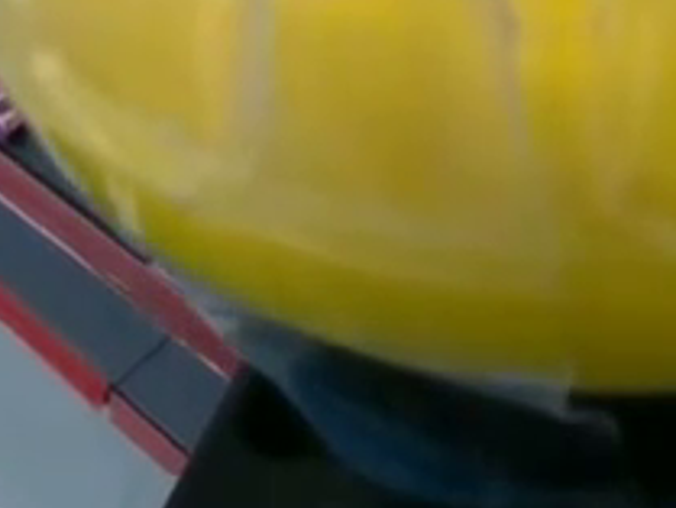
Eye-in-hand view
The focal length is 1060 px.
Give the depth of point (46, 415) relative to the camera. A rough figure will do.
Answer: 1.3 meters.
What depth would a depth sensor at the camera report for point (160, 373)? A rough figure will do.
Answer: 1.3 meters.
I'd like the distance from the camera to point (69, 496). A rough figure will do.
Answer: 1.3 meters.
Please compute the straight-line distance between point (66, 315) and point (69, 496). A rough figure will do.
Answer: 0.2 meters.
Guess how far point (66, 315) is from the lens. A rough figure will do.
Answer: 1.3 meters.
